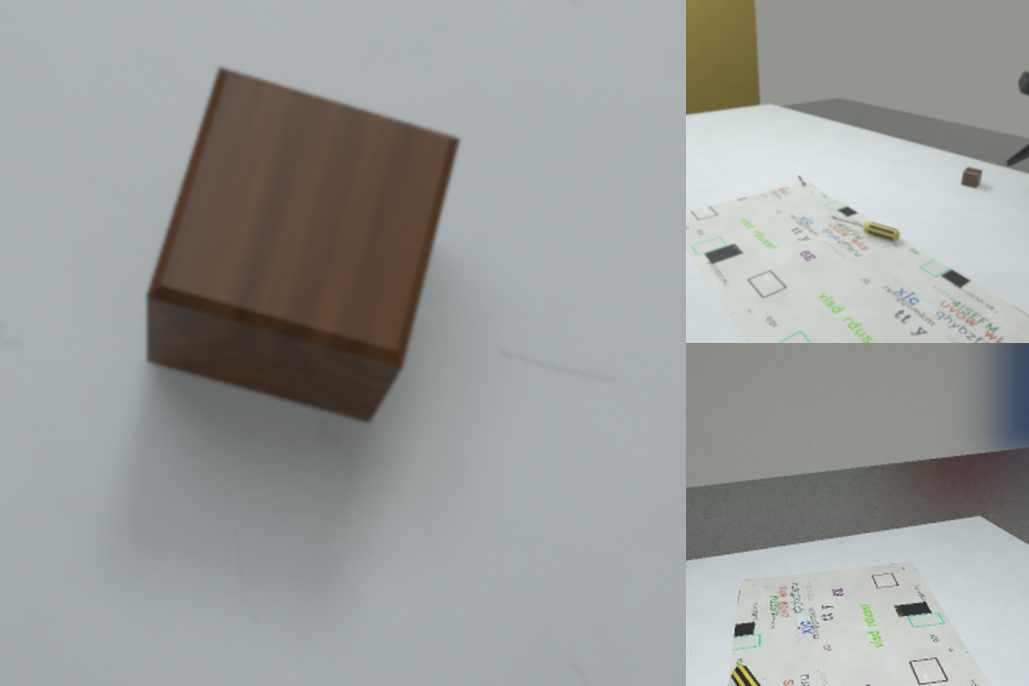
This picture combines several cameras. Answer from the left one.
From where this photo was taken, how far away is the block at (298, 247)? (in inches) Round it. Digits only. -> 7
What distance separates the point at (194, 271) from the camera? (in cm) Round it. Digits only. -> 18
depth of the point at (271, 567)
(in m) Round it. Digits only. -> 0.21
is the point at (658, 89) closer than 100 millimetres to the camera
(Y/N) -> N
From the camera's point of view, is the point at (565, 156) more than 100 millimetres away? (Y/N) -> Y
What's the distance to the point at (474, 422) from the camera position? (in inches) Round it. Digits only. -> 9
